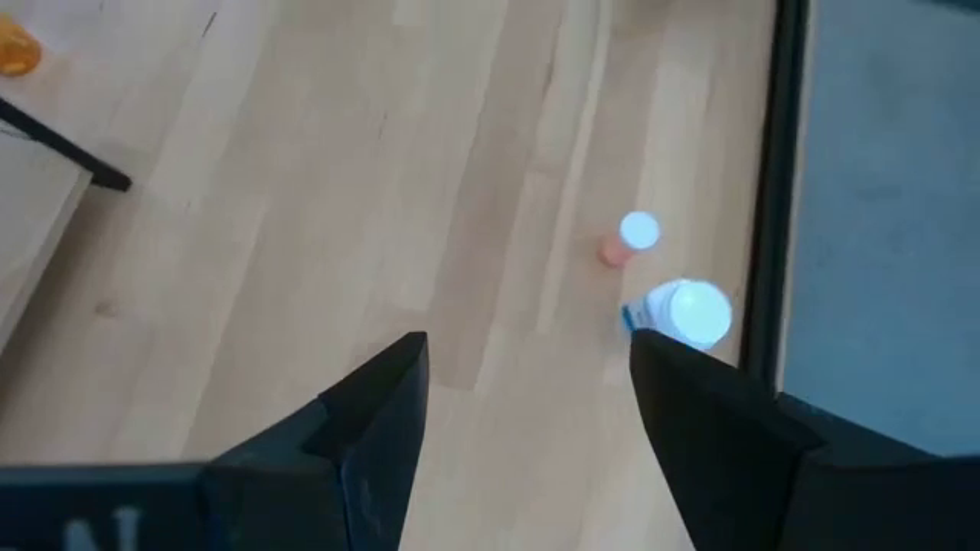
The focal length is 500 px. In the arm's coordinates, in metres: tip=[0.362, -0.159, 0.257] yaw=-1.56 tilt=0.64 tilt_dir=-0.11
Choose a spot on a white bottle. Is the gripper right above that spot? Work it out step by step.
White bottle: at (685, 308)
Where the gripper would land: (475, 398)
Error right in the picture: about 0.124 m
Error up in the picture: about 0.051 m
Picture right, in the arm's axes = (cos(yaw), sin(yaw)) = (cos(-1.56), sin(-1.56)) = (0.011, -1.000)
Picture up, in the arm's axes = (-sin(yaw), cos(yaw)) = (1.000, 0.011)
Move = error right * picture right + error up * picture up = 0.124 * (0.011, -1.000) + 0.051 * (1.000, 0.011) = (0.052, -0.123) m
New position = tip + move = (0.362, -0.159) + (0.052, -0.123) = (0.414, -0.282) m
Length of the move = sqrt(0.052^2 + (-0.123)^2) = 0.134 m
Lined up (within 0.02 m)? 0.134 >= 0.02, so no
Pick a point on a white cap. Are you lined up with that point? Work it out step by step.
White cap: at (637, 227)
Where the gripper would land: (475, 398)
Error right in the picture: about 0.105 m
Error up in the picture: about 0.111 m
Picture right, in the arm's axes = (cos(yaw), sin(yaw)) = (cos(-1.56), sin(-1.56)) = (0.011, -1.000)
Picture up, in the arm's axes = (-sin(yaw), cos(yaw)) = (1.000, 0.011)
Move = error right * picture right + error up * picture up = 0.105 * (0.011, -1.000) + 0.111 * (1.000, 0.011) = (0.112, -0.104) m
New position = tip + move = (0.362, -0.159) + (0.112, -0.104) = (0.474, -0.263) m
Length of the move = sqrt(0.112^2 + (-0.104)^2) = 0.153 m
Lined up (within 0.02 m)? 0.153 >= 0.02, so no
